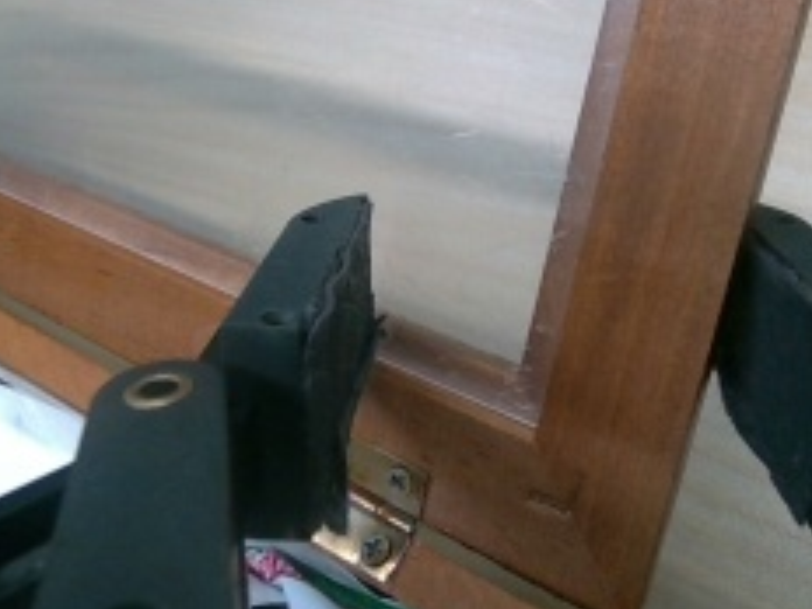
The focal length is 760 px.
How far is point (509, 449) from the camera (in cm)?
8.5
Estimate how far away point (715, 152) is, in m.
0.080
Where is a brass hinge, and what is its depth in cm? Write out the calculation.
Pixel: (386, 481)
Endpoints: (353, 565), (394, 460)
Span in the image = sqrt((394 - 353)**2 + (565 - 460)**2) = 113 px
True span ~ 1.3 cm
Distance = focal length * true span / span in the image = 760 * 1.3 / 113 = 8.7 cm
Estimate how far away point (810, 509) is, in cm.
7.1
